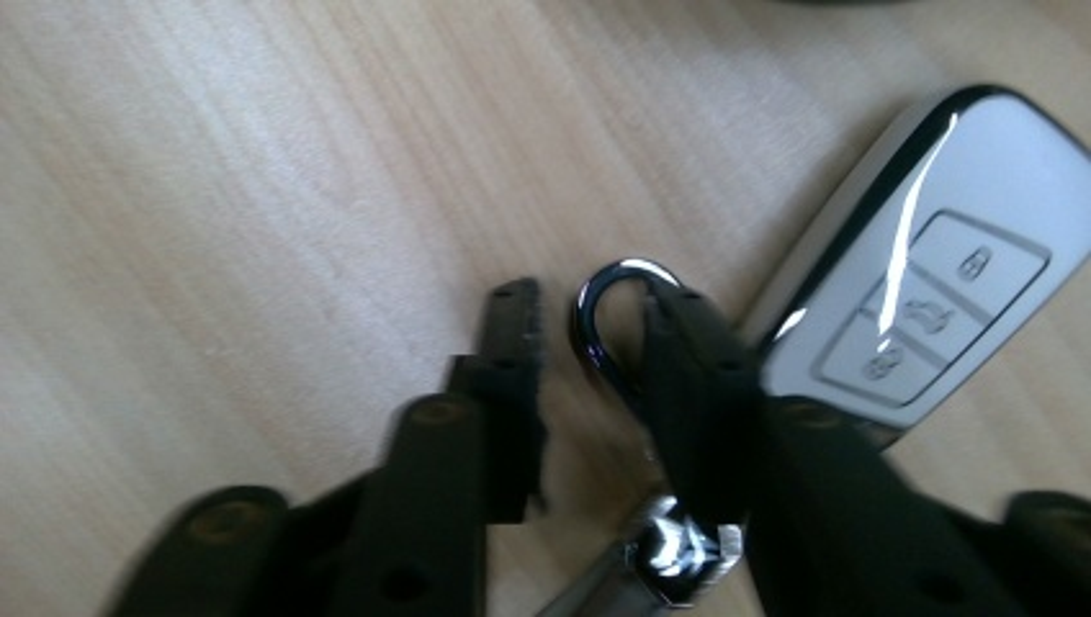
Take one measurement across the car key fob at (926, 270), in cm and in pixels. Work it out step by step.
Physical size ≈ 4.1 cm
Endpoints: (843, 186), (999, 343)
Apparent size = √((999 - 843)² + (343 - 186)²) = 221 px
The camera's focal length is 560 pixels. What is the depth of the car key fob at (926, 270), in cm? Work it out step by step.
Depth = focal length × physical size / apparent size = 560 × 4.1 / 221 = 10.4 cm
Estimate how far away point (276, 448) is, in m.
0.116
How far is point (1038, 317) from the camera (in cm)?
10.9
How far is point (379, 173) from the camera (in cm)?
10.5
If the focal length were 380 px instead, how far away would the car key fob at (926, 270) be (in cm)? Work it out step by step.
Depth = focal length × physical size / apparent size = 380 × 4.1 / 221 = 7.0 cm
